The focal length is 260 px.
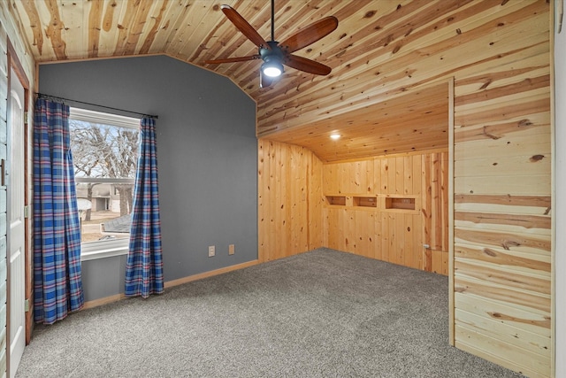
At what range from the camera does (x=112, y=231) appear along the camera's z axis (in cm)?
283

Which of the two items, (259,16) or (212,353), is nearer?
(212,353)

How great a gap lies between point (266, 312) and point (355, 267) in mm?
1746

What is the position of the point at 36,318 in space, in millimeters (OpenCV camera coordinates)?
(-2052, 1076, 2172)

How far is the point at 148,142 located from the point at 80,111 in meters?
0.64

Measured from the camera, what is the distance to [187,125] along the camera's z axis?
3.22 meters

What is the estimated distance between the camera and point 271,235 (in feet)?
13.6

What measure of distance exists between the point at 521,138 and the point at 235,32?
2.49 meters

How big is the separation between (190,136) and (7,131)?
74.7 inches

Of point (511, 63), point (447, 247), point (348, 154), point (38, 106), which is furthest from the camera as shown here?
point (348, 154)

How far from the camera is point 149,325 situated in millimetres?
2207

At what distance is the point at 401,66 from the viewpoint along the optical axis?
86.7 inches

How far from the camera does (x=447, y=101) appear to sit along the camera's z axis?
2299 millimetres

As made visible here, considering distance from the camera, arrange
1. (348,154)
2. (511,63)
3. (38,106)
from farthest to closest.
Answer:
1. (348,154)
2. (38,106)
3. (511,63)

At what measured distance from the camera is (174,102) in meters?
3.12

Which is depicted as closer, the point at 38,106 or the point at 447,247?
the point at 38,106

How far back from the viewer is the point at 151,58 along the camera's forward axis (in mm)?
2943

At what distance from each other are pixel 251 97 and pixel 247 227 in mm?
1907

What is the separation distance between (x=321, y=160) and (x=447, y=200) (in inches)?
87.2

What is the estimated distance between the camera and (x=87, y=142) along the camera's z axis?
2.65 meters

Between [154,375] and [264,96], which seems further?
[264,96]

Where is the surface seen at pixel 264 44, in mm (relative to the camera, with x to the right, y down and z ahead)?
(-119, -944, 1707)

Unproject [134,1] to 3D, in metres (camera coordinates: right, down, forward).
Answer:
(-1.06, -1.34, 1.87)
